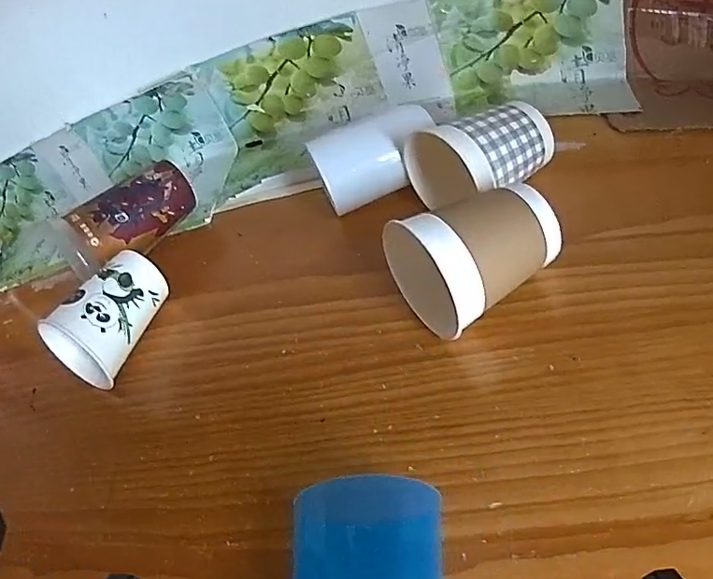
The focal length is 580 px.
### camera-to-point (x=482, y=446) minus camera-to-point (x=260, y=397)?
-2.6 in.

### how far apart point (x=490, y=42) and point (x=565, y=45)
2.5 in.

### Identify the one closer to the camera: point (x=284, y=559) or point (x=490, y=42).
Point (x=284, y=559).

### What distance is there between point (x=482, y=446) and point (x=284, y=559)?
4.7 in.

